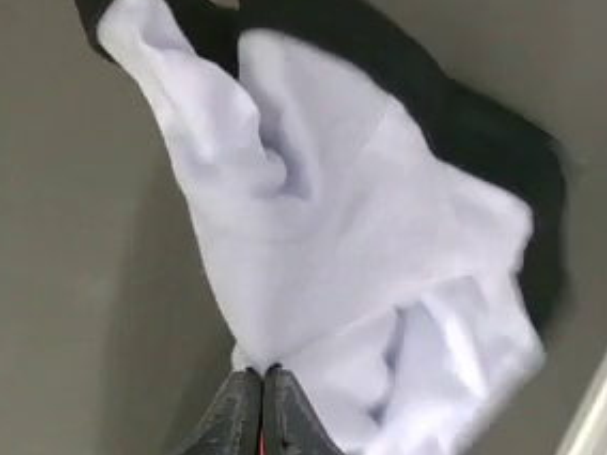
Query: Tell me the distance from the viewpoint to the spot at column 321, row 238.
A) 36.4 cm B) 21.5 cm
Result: B)
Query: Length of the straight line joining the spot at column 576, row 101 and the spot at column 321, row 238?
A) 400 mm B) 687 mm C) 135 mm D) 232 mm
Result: C)
